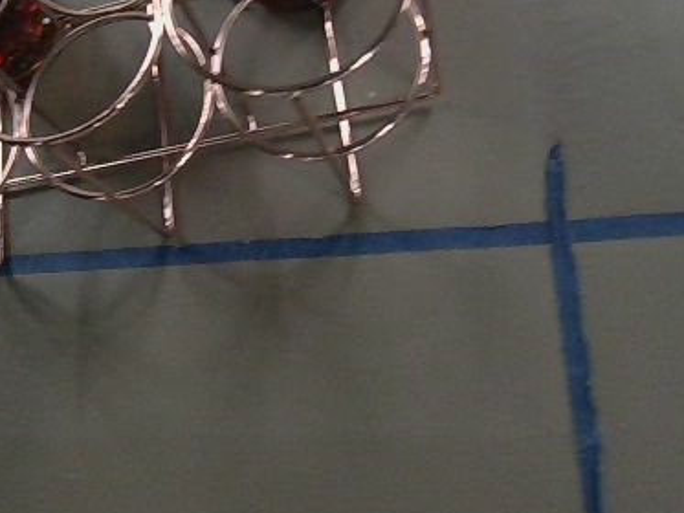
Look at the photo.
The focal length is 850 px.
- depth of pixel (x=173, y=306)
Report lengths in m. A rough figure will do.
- About 0.38 m
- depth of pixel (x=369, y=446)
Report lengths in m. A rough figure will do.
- About 0.35 m
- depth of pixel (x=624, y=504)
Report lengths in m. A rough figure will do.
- About 0.33 m
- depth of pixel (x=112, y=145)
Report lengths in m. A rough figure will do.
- About 0.40 m
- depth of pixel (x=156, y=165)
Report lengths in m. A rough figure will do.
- About 0.40 m
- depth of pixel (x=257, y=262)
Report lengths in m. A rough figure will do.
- About 0.38 m
